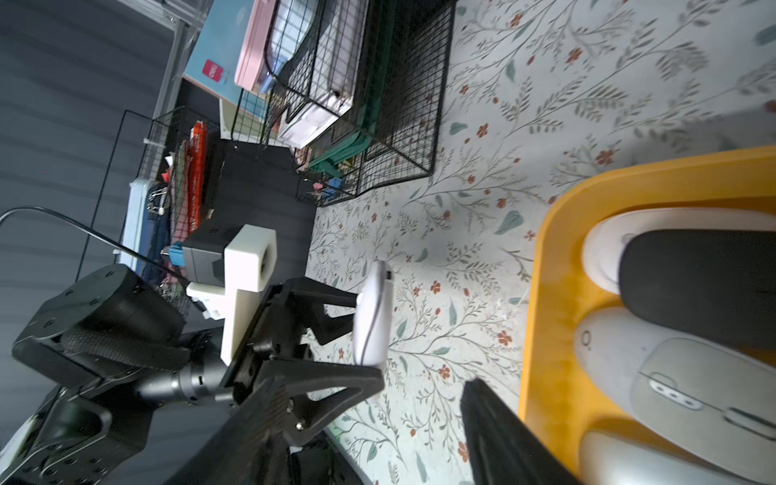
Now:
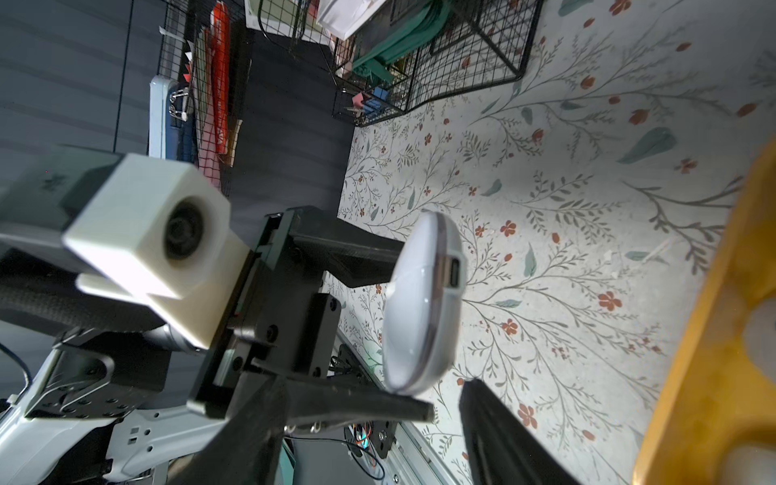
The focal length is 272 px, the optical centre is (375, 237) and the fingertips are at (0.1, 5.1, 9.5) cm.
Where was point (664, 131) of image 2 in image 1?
[516, 213]
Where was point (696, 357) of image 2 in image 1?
[534, 351]
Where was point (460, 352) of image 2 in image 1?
[411, 402]
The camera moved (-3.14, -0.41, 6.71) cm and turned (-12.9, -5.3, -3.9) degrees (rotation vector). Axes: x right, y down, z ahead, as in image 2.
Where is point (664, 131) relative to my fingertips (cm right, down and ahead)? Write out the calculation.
Same point in image 1: (516, 213)
Lens distortion: small
With the camera's turn undone = (516, 213) rotated by (12.9, 5.3, 3.9) degrees = (561, 157)
Shift in x = 561 − 664 = -103 px
Pixels from centre = 561 − 375 = 186 px
Depth = (focal length × move right − pixels from centre × move ahead) / shift = (272 × (-3.14) − 186 × 6.71) / (-103) = (-854.08 − 1248.06) / (-103) = -2102.14 / (-103) = 20.4 cm
Right of the camera ≈ 21.8 cm
Down from the camera ≈ -7.4 cm
From the fingertips = (right, down, depth) − fingertips = (21.8, -7.4, 20.4) − (0.1, 5.1, 9.5) = (21.7, -12.5, 10.9) cm
Would closing now pinch that exact spot? no
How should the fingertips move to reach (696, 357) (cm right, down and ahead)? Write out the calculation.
Same point in image 1: (534, 351)
Lens distortion: small
With the camera's turn undone = (534, 351) rotated by (12.9, 5.3, 3.9) degrees = (551, 299)
Shift in x = 551 − 696 = -145 px
Pixels from centre = 551 − 375 = 176 px
Depth = (focal length × move right − pixels from centre × move ahead) / shift = (272 × (-3.14) − 176 × 6.71) / (-145) = (-854.08 − 1180.96) / (-145) = -2035.04 / (-145) = 14.0 cm
Right of the camera ≈ 16.5 cm
Down from the camera ≈ 5.8 cm
From the fingertips = (right, down, depth) − fingertips = (16.5, 5.8, 14.0) − (0.1, 5.1, 9.5) = (16.4, 0.7, 4.5) cm
Would closing now pinch that exact spot? no
